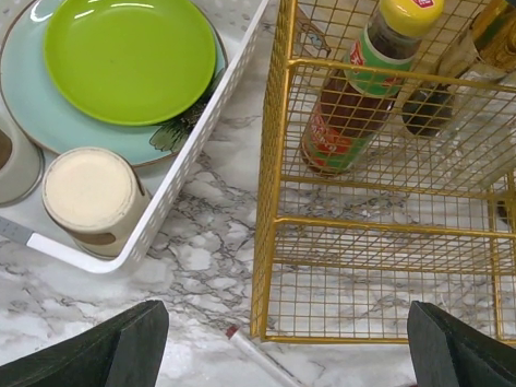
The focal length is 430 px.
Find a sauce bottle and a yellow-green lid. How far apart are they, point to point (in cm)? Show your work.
Sauce bottle: at (357, 98), depth ≈ 28.1 cm
Yellow-green lid: at (409, 12), depth ≈ 21.7 cm
Difference in the image plane ≈ 2.9 cm
Depth difference = 28.1 - 21.7 = 6.4 cm
Distance = √(difference in the image plane² + depth difference²) = √(2.9² + 6.4²) = 7.0 cm
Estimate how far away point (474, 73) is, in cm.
30.1
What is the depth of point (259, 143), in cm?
43.2
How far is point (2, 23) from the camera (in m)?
0.374
